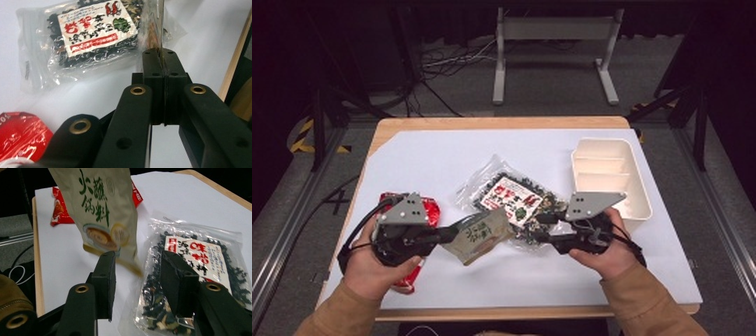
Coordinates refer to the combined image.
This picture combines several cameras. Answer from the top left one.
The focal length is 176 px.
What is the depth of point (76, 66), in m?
0.272
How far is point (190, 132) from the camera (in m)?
0.077
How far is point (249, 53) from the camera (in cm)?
115.9
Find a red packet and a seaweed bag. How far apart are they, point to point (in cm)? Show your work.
Red packet: pixel (7, 133), depth ≈ 21.3 cm
Seaweed bag: pixel (89, 31), depth ≈ 29.9 cm
Gap across the image ≈ 16.2 cm
Depth gap = 29.9 - 21.3 = 8.6 cm
Straight-line distance = sqrt(gap across the image^2 + depth gap^2) = sqrt(16.2^2 + 8.6^2) = 18.3 cm
